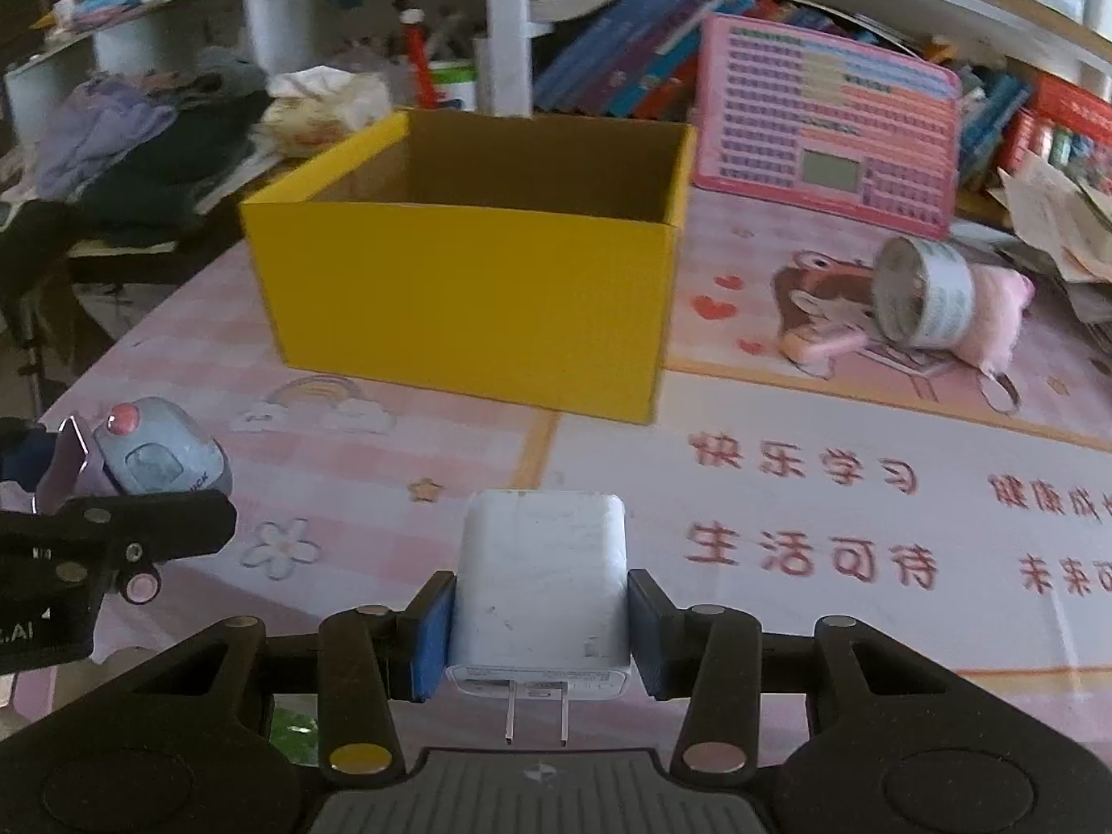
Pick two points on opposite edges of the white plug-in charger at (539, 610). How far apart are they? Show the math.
Real size ≈ 4.9 cm
Endpoints: (538, 700), (542, 490)
Apparent size = sqrt((542 - 538)^2 + (700 - 490)^2) = 210 px
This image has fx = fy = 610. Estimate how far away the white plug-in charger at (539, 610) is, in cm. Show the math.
Depth = focal length * real size / apparent size = 610 * 4.9 / 210 = 14.2 cm
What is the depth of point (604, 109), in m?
0.673
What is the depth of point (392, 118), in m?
0.422
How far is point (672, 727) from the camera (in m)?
0.208
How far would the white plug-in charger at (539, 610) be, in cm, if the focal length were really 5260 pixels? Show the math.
Depth = focal length * real size / apparent size = 5260 * 4.9 / 210 = 122.7 cm
